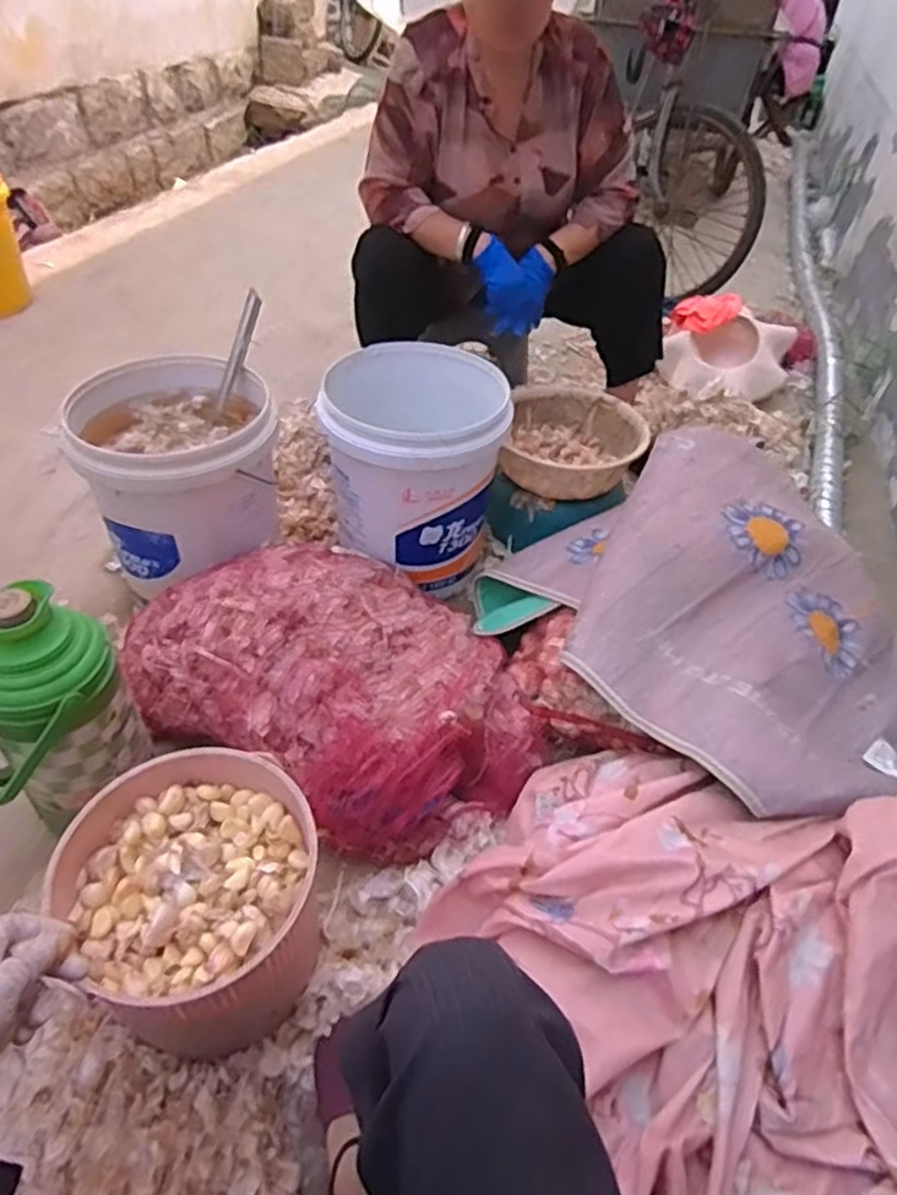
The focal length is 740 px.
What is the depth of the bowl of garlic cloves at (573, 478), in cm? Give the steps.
Edge pixels: (502, 447), (648, 447)
Physical size ≈ 29.6 cm
Apparent size = 648 − 502 = 146 px
Distance = focal length × physical size / apparent size = 740 × 29.6 / 146 = 150.0 cm
